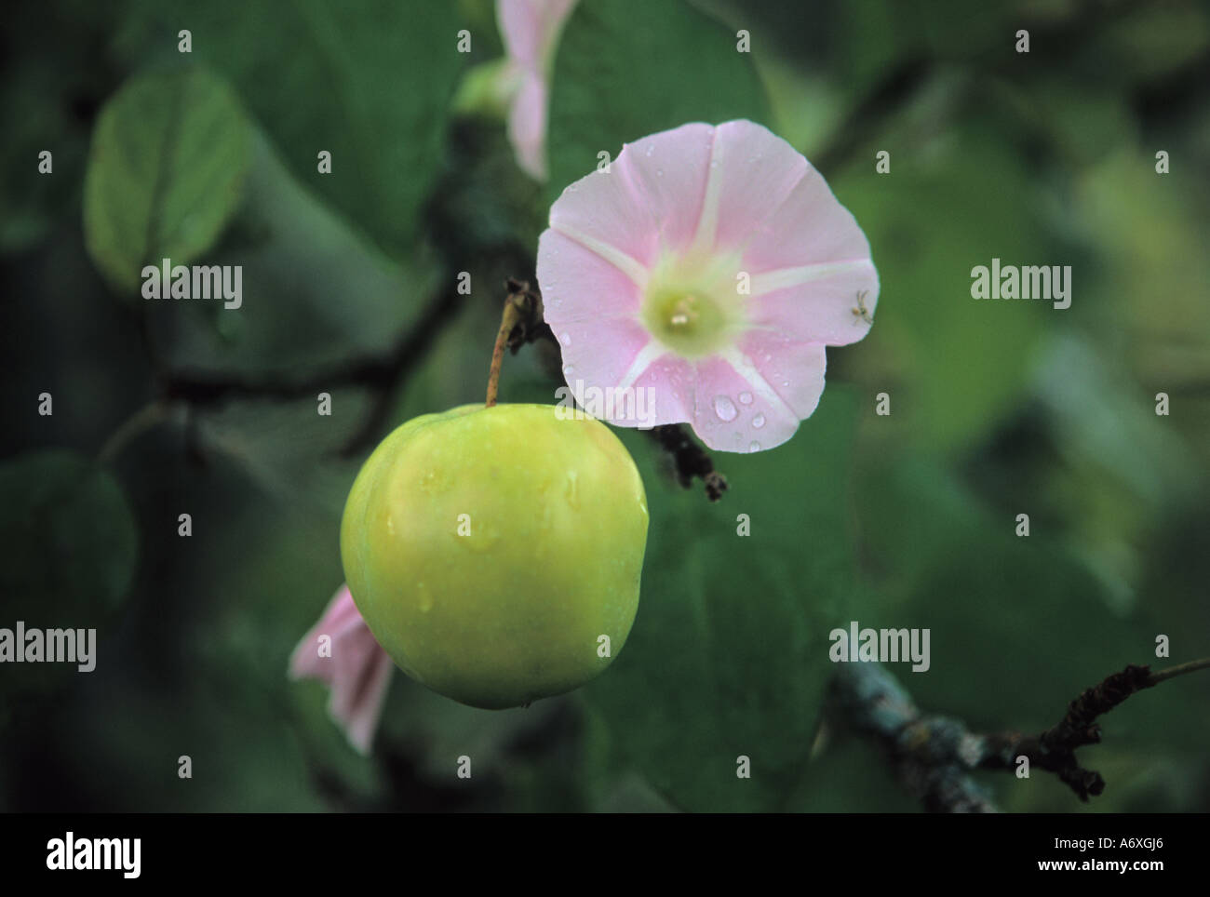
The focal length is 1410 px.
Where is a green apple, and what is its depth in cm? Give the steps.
Location: (497, 550)
Opposite edges: (340, 548), (642, 550)
Size in pixels = sqrt((642 - 340)^2 + (550 - 548)^2) = 302 px
True size: about 5.0 cm
Depth = focal length * true size / size in pixels = 1410 * 5.0 / 302 = 23.3 cm
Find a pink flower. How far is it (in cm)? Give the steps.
Location: (706, 283)
Opposite edges: (552, 220), (854, 341)
Size in pixels = sqrt((854 - 552)^2 + (341 - 220)^2) = 325 px
True size: about 5.6 cm
Depth = focal length * true size / size in pixels = 1410 * 5.6 / 325 = 24.3 cm
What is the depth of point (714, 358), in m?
0.246
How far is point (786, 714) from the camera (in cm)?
28.0
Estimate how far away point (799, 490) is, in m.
0.309
